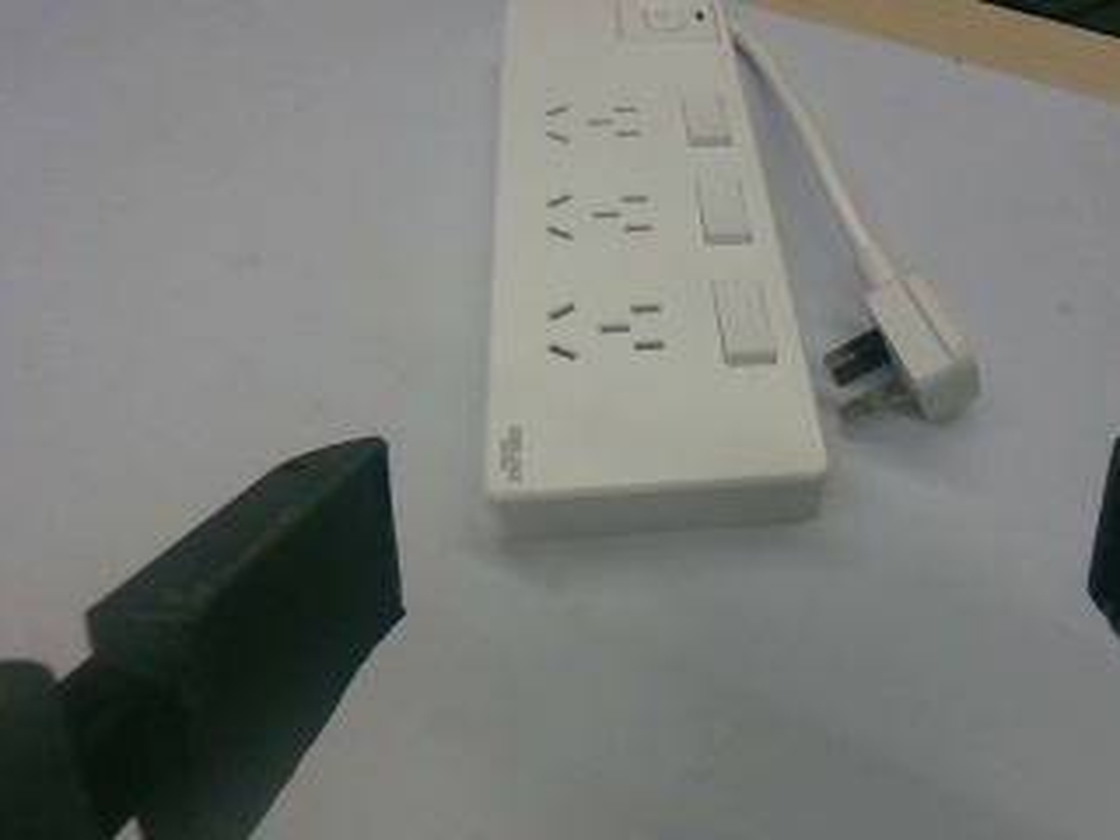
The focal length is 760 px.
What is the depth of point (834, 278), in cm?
25.3
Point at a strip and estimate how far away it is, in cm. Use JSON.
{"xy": [642, 264], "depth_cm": 22.2}
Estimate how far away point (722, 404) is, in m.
0.196
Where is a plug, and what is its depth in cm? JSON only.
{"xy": [918, 351], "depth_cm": 19.7}
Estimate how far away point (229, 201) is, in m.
0.268
